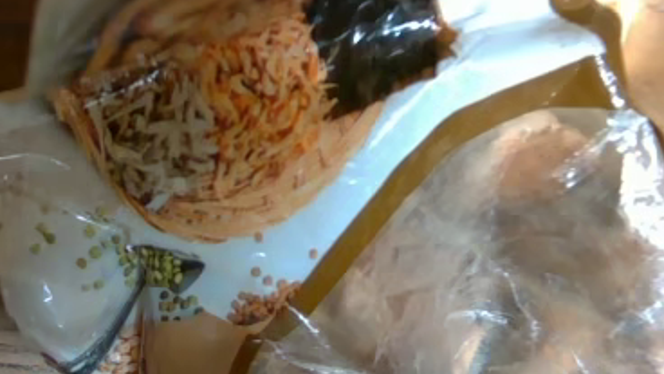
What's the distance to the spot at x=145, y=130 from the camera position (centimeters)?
7.1 cm
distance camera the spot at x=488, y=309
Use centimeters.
9.3 cm
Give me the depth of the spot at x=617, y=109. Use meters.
0.094 m
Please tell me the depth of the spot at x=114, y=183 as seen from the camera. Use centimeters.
7.3 cm
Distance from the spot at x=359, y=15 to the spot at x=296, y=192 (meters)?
0.024 m
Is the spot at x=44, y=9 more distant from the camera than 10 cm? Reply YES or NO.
NO
